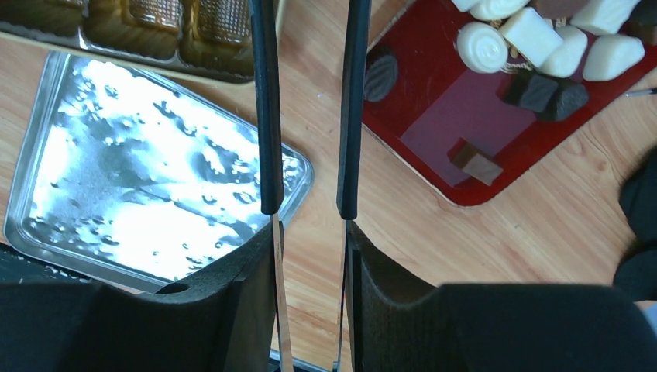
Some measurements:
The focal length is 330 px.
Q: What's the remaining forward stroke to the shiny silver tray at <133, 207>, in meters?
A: Around 0.075 m forward.
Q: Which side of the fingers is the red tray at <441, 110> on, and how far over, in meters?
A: My estimate is 0.093 m right.
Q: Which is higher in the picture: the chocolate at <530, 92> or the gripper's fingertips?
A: In the picture, the chocolate at <530, 92> appears higher than the gripper's fingertips.
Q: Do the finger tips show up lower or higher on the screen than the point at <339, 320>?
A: The finger tips are higher in the shot.
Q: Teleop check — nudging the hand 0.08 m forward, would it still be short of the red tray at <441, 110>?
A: Yep.
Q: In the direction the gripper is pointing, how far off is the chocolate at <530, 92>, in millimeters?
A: Still 120 mm.
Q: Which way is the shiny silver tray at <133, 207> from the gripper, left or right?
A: Left!
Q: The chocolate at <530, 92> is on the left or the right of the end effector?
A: Right!
